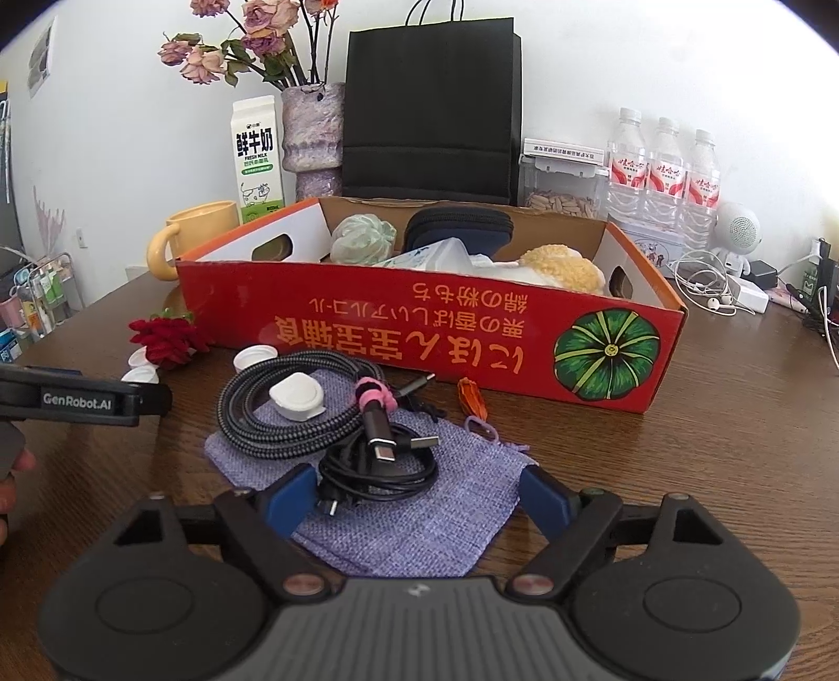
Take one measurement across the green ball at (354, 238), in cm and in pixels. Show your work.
Actual size ≈ 6.6 cm
Edge pixels: (332, 238), (395, 240)
Size in pixels = sqrt((395 - 332)^2 + (240 - 238)^2) = 63 px
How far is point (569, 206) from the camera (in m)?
0.444
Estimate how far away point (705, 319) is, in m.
0.334
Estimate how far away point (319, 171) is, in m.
0.545
